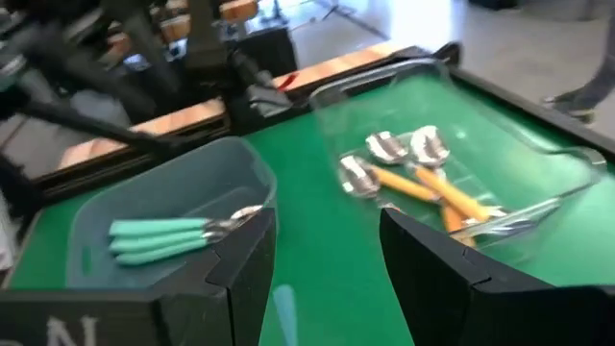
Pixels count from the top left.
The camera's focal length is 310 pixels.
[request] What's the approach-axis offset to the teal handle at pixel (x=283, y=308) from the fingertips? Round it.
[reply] about 14cm
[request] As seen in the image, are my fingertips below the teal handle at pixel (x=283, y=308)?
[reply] no
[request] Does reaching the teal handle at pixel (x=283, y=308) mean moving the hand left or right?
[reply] left
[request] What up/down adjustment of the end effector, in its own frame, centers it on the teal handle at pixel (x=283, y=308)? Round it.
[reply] 17cm down
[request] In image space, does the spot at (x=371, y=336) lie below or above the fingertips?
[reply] below
